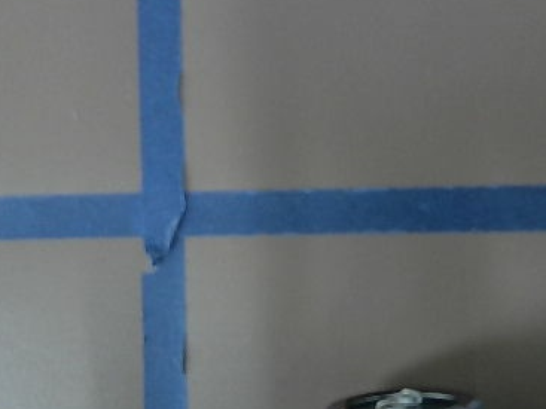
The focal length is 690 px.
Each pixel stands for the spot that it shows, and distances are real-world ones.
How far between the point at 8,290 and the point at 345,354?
0.08 m

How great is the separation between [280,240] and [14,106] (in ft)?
0.23

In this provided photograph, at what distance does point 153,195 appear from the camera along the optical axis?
0.16 metres

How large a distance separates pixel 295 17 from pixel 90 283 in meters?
0.08

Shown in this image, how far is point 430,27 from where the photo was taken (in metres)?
0.15

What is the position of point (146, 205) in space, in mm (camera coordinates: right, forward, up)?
(-28, 160, -1)

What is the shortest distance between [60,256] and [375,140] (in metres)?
0.08

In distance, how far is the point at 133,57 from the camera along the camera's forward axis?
0.16m

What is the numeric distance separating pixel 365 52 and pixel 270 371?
2.89 inches

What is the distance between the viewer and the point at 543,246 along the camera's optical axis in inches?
5.56

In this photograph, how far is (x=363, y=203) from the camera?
150 mm

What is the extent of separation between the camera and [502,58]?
0.480ft

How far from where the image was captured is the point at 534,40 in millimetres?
145

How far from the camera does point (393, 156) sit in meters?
0.15

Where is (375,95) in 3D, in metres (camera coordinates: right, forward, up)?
(0.023, 0.152, 0.024)

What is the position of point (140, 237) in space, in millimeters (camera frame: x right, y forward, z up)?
(-30, 160, -8)

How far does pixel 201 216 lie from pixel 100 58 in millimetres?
43

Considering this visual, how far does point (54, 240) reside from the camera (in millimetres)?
165
